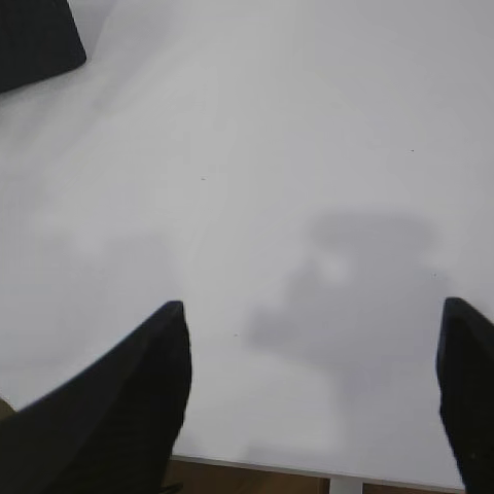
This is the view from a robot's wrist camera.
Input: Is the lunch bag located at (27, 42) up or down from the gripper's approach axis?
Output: Move the gripper up.
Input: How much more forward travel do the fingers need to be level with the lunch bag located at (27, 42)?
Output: 377 millimetres more.
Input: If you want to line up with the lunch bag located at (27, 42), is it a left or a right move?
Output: Confirmed: left.
